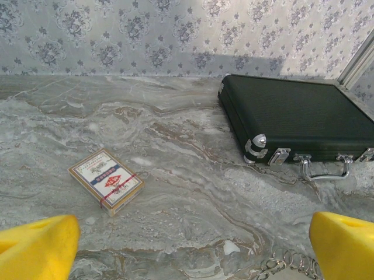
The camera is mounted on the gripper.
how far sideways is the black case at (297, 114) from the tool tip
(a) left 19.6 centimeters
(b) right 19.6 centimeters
(b)
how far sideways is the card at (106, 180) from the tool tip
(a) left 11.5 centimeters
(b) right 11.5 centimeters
(a)
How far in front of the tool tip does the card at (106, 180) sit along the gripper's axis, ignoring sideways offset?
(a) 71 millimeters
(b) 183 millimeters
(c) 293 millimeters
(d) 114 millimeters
(b)
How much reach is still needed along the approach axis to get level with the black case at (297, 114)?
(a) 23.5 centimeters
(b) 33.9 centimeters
(b)
